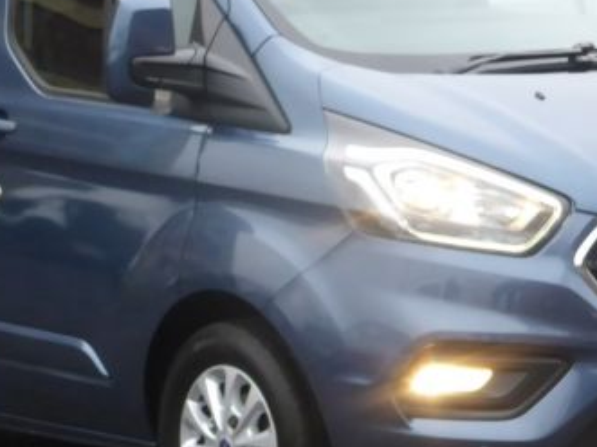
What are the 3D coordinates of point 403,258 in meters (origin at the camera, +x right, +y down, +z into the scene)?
(0.26, 0.09, 7.35)

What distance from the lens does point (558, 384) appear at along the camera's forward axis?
23.9 feet

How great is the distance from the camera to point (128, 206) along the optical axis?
8.12 meters

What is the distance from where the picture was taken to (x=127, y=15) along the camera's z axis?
7.94 meters

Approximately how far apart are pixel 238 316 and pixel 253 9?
2.79 feet

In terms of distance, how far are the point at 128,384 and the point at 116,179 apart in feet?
1.90

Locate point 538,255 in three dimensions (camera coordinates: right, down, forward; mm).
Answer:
(599, 79, 7280)

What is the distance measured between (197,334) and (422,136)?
0.90 m

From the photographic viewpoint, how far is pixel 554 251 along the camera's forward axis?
23.9 feet

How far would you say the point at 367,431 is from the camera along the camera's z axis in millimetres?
7388

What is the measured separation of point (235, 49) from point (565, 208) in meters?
1.14

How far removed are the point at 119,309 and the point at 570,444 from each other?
147cm

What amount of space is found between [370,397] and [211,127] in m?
1.00

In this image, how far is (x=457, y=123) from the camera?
7.48 m

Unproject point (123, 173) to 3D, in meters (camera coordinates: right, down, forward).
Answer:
(-0.49, -0.14, 8.15)

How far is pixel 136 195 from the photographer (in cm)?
810

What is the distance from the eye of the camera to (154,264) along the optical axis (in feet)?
26.2

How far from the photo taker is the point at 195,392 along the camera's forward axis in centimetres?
791
